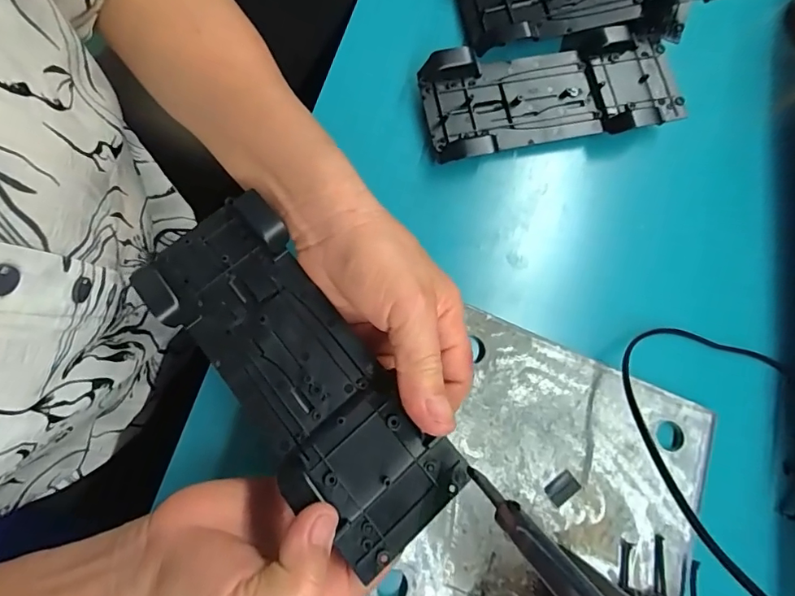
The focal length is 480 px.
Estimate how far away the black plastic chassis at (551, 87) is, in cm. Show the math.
Endpoints: (421, 109), (667, 66)
Physical size ≈ 18.5 cm
Size in pixels = √((667 − 421)² + (109 − 66)²) = 250 px
Depth = focal length × physical size ÷ size in pixels = 480 × 18.5 ÷ 250 = 35.5 cm
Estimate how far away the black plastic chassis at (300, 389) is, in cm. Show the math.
Endpoints: (187, 232), (420, 533)
Physical size ≈ 19.7 cm
Size in pixels = √((420 − 187)² + (533 − 232)²) = 381 px
Depth = focal length × physical size ÷ size in pixels = 480 × 19.7 ÷ 381 = 24.8 cm
